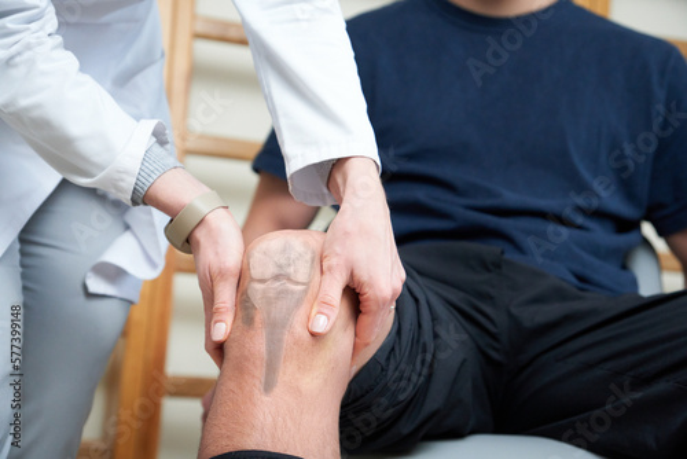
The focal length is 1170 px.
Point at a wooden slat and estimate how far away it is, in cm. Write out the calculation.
Location: (221, 147)
Opposite edges: (184, 143), (258, 150)
Apparent size = sqrt((258 - 184)^2 + (150 - 143)^2) = 74 px
Actual size ≈ 15.0 cm
Distance from the camera = focal length * actual size / apparent size = 1170 * 15.0 / 74 = 237.2 cm
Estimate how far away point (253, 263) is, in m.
1.31
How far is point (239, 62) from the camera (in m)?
2.46
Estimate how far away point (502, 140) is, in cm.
184.3
